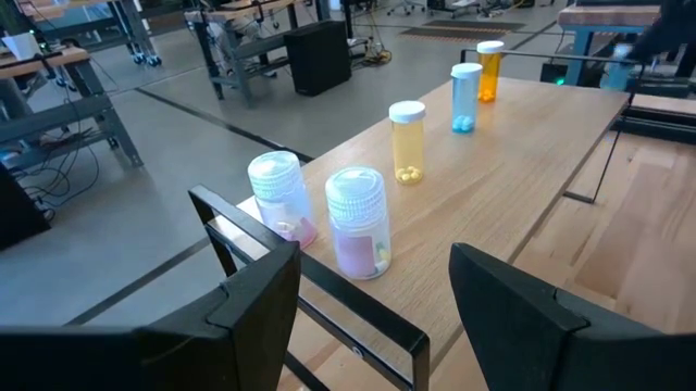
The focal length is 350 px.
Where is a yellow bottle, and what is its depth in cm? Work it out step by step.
Position in the image: (407, 112)
Opposite edges: (407, 101), (407, 184)
Span in pixels = 184 - 101 = 83 px
Real span ~ 6.5 cm
Distance from the camera = focal length * real span / span in pixels = 350 * 6.5 / 83 = 27.4 cm
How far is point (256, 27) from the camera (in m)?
3.508
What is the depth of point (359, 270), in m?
0.211
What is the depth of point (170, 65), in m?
4.793
